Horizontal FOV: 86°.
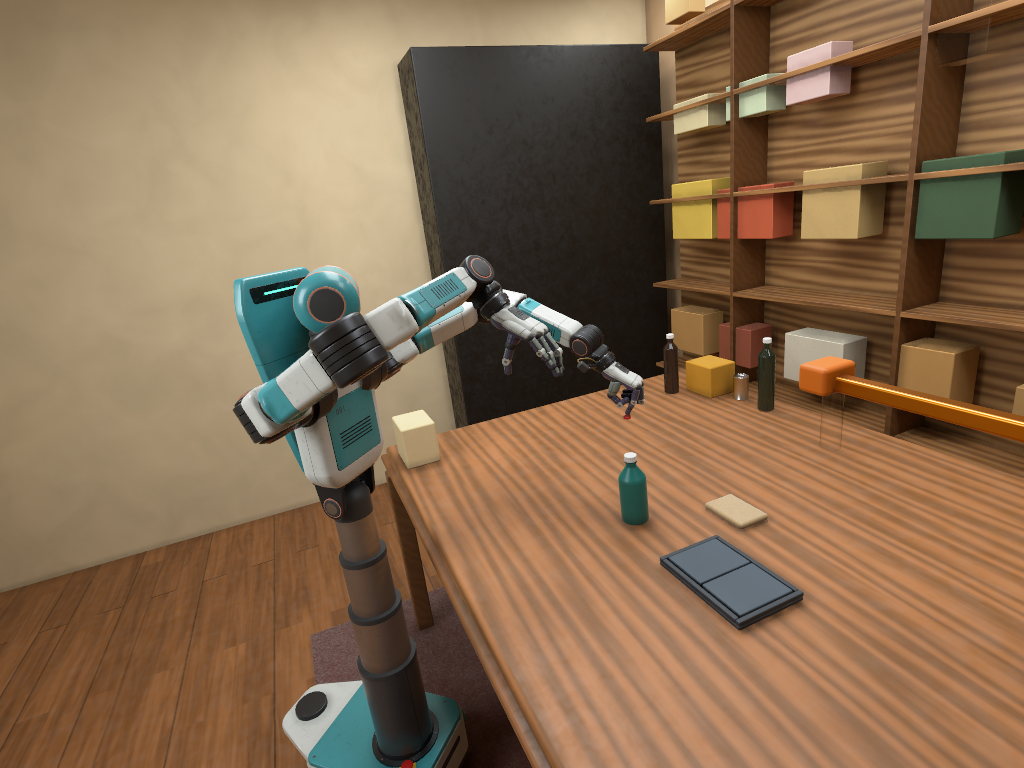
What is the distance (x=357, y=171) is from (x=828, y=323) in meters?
2.72

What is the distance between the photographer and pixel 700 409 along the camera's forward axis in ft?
7.40

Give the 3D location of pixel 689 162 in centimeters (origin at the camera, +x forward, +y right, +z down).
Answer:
(339.0, 110.0, -137.3)

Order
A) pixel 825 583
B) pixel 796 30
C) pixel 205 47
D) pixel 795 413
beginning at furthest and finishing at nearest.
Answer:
pixel 205 47, pixel 796 30, pixel 795 413, pixel 825 583

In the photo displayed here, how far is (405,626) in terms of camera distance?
1.50 metres

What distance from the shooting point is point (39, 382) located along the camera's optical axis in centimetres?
287.4

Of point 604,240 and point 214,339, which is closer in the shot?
point 214,339

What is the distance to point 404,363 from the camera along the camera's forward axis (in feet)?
4.89

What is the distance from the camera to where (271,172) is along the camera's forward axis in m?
3.06

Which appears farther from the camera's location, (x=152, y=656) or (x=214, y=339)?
(x=214, y=339)

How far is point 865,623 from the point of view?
3.607 feet

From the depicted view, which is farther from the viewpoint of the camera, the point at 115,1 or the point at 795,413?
the point at 115,1

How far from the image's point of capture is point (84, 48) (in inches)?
103.72

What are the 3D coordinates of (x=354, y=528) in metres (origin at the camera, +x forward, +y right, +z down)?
(1.359, -0.391, 0.359)

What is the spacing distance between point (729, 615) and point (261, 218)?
10.020 ft

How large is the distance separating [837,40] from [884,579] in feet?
7.75

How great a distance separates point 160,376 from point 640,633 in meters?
3.02

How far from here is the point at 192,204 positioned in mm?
2951

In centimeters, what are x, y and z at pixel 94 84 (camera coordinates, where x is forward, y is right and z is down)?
(268.0, -204.5, -146.7)

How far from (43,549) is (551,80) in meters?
3.94

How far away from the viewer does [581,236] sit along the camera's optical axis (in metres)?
3.53

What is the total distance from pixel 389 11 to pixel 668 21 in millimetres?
1568

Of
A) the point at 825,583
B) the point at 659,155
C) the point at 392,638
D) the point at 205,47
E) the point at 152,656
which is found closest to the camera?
the point at 825,583
